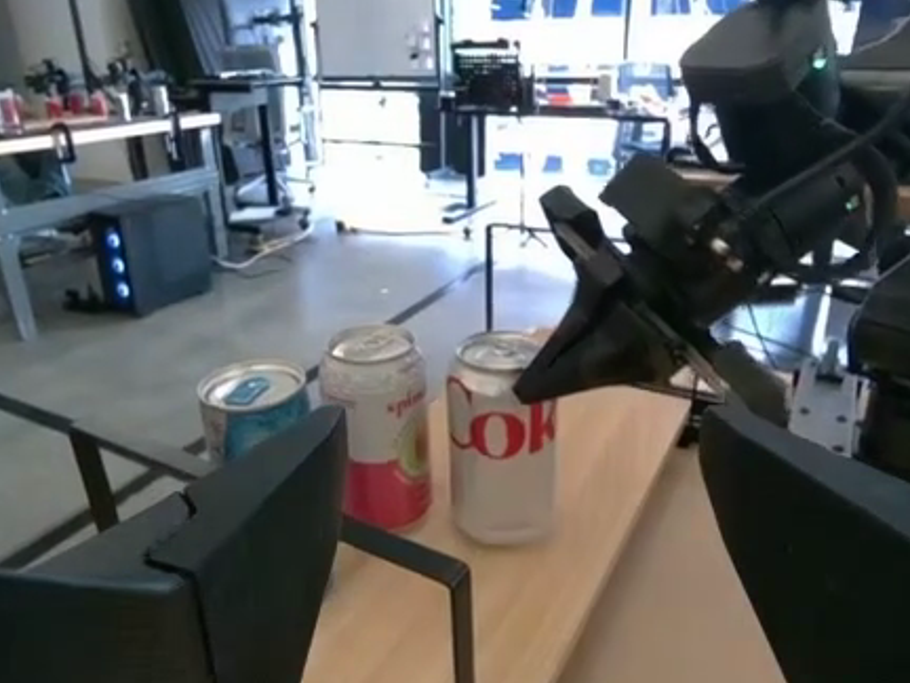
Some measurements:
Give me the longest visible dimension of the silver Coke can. 5.1 in.
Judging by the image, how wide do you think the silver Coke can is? Looks like 2.3 in.
